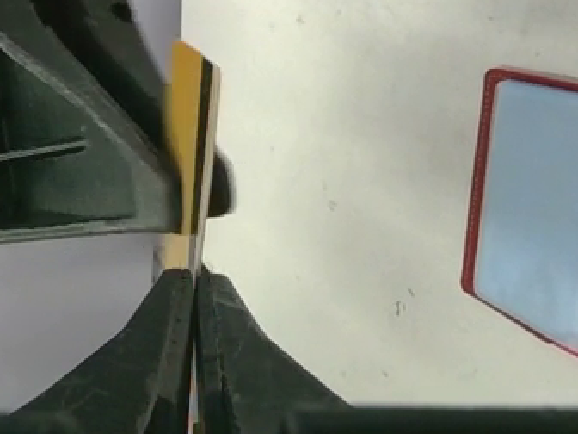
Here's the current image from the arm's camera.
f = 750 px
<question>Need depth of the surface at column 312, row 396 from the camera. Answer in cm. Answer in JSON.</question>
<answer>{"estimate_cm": 8.4}</answer>
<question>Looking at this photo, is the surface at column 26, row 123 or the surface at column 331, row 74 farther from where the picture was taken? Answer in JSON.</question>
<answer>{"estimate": "surface at column 331, row 74"}</answer>
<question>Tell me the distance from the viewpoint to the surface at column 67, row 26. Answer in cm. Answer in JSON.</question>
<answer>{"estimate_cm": 21.1}</answer>
